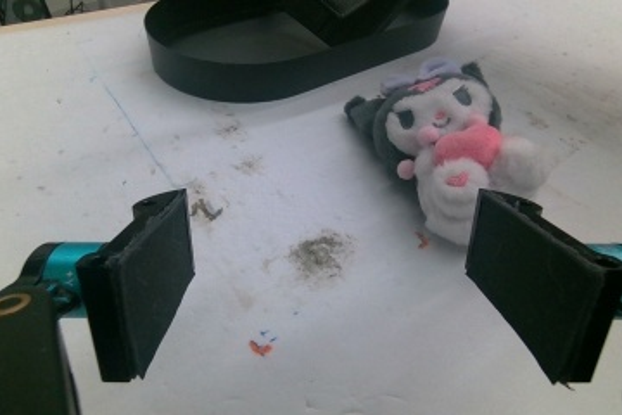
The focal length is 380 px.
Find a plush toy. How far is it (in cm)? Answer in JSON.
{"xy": [450, 147], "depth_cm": 16.7}
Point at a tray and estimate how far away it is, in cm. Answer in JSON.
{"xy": [216, 66], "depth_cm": 25.0}
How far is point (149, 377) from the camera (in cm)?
14.1
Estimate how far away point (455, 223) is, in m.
0.16
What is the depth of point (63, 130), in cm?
24.0
